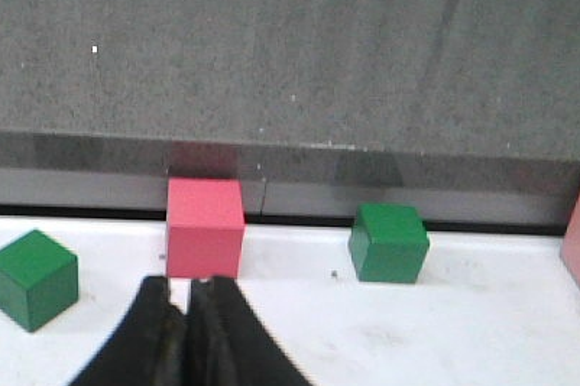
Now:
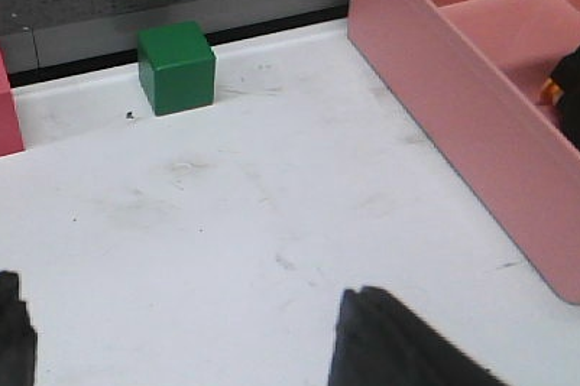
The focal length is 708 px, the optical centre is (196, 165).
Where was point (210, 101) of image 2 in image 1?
[413, 282]
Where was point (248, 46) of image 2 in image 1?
[457, 241]
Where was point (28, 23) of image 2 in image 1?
[267, 176]
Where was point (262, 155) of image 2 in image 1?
[457, 347]
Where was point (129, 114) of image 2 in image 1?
[333, 273]
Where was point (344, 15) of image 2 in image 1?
[559, 235]
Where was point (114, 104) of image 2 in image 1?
[322, 261]
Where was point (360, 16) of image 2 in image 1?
[579, 241]
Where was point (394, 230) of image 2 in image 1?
out of view
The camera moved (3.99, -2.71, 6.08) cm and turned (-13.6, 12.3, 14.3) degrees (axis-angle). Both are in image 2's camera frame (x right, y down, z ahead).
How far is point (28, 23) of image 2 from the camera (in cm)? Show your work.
In image 1: (267, 176)
Lens distortion: small
Corrected for the turn = (267, 176) rotated by (13.6, -12.3, -14.3) degrees = (94, 7)
Shift in x = 94 - 28 = 66 px
Pixels from centre = 94 - 196 = -102 px
Depth = (focal length * move right - pixels from centre * move ahead) / shift = (708 * 3.99 - (-102) * 6.08) / 66 = (2824.92 - (-620.16)) / 66 = 3445.08 / 66 = 52.2 cm
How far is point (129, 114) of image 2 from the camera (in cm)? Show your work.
In image 1: (333, 273)
Lens distortion: small
Corrected for the turn = (333, 273) rotated by (13.6, -12.3, -14.3) degrees = (181, 87)
Shift in x = 181 - 129 = 52 px
Pixels from centre = 181 - 196 = -15 px
Depth = (focal length * move right - pixels from centre * move ahead) / shift = (708 * 3.99 - (-15) * 6.08) / 52 = (2824.92 - (-91.2)) / 52 = 2916.12 / 52 = 56.1 cm
